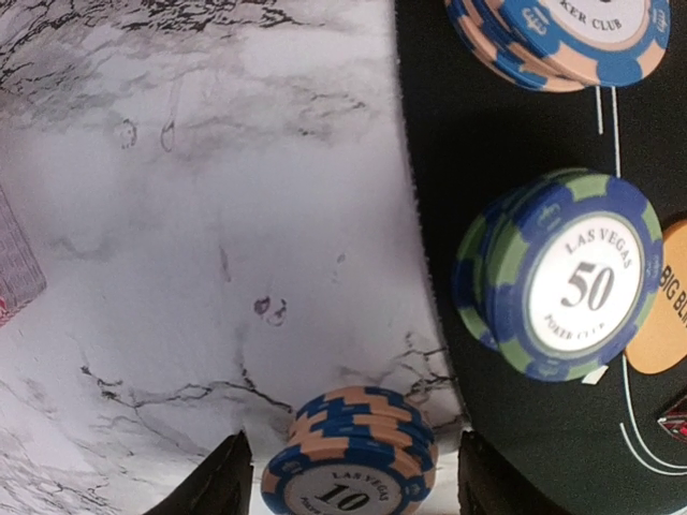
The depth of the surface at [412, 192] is 7.1 centimetres.
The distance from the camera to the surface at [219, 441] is 9.3 centimetres.
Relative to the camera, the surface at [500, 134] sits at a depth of 6.6 centimetres.
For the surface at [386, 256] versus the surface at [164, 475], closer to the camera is the surface at [386, 256].
